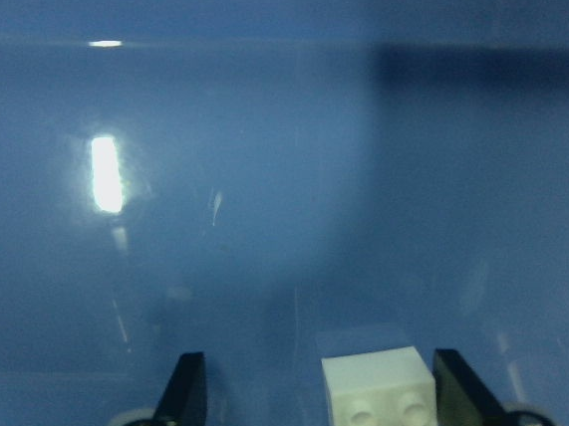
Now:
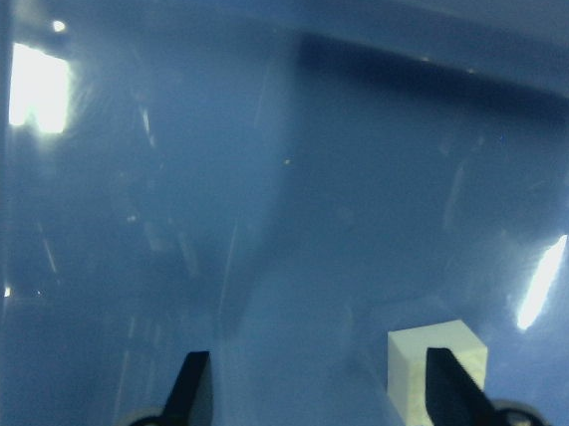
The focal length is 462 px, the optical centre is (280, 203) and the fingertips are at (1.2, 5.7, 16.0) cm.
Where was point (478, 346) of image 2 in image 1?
[423, 378]
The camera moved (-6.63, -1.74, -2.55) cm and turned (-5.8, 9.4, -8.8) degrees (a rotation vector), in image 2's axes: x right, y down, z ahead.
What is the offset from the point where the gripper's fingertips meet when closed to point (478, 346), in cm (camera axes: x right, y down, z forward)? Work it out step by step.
Match in image 1: (423, 378)
Lens distortion: small
Corrected for the turn = (423, 378) rotated by (5.8, -9.4, 8.8) degrees = (317, 335)
Parallax in x = 317 - 478 = -161 px
Pixels from centre = 317 - 280 = 37 px
Depth = (focal length * move right - pixels from centre * move ahead) / parallax = (462 * (-6.63) - 37 * (-2.55)) / (-161) = (-3063.06 - (-94.35)) / (-161) = -2968.71 / (-161) = 18.4 cm
Right of the camera = (x - centre x) * depth / focal length = (478 - 280) * 18.4 / 462 = 7.9 cm
Down from the camera = (y - centre y) * depth / focal length = (346 - 203) * 18.4 / 462 = 5.7 cm
From the fingertips = (right, down, depth) - fingertips = (7.9, 5.7, 18.4) - (1.2, 5.7, 16.0) = (6.7, 0.0, 2.4) cm
Is that point where the fingertips would close? no
